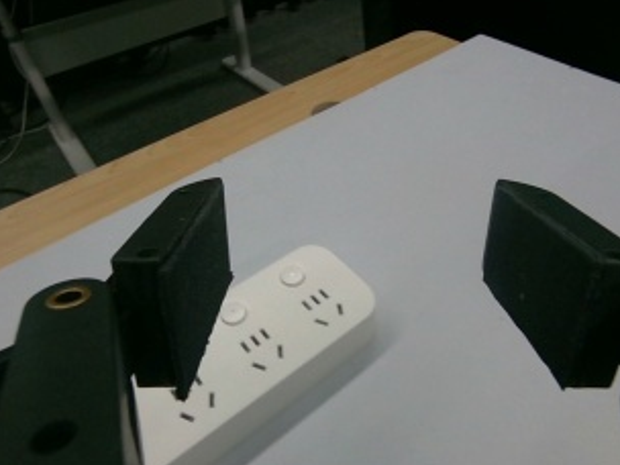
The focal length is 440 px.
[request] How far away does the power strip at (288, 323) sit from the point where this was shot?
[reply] 25.0cm.
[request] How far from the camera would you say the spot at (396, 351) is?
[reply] It's 26.9cm away.
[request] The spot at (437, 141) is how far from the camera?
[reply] 41.2cm or so.
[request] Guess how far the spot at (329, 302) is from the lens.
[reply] Approximately 25.7cm.
